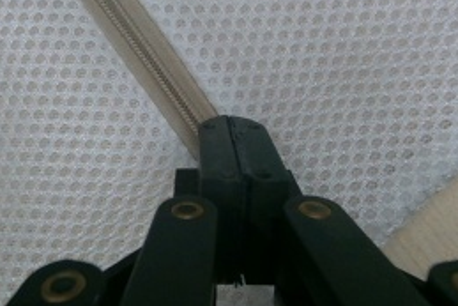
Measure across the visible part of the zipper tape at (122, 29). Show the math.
Real span ≈ 1.5 cm
Edges: (108, 36), (146, 10)
Apparent span = √((146 - 108)² + (36 - 10)²) = 46 px
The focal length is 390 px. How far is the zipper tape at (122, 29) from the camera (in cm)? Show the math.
Distance = focal length · real span / apparent span = 390 · 1.5 / 46 = 12.7 cm
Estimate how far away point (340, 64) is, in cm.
11.2
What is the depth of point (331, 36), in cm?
11.4
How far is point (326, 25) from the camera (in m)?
0.114
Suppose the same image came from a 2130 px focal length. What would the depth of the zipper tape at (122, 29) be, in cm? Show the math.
Distance = focal length · real span / apparent span = 2130 · 1.5 / 46 = 69.5 cm
